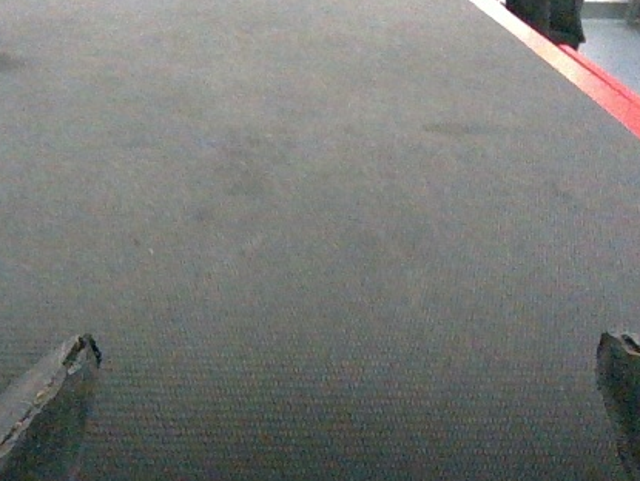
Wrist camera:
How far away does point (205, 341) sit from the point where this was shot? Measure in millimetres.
It's about 211 millimetres away.
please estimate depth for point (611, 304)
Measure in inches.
That's 9.2 inches.
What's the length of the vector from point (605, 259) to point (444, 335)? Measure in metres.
I get 0.084 metres.
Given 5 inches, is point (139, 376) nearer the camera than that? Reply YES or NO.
NO
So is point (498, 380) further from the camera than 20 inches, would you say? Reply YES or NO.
NO
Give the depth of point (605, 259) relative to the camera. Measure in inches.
The camera is 10.1 inches from point (605, 259).
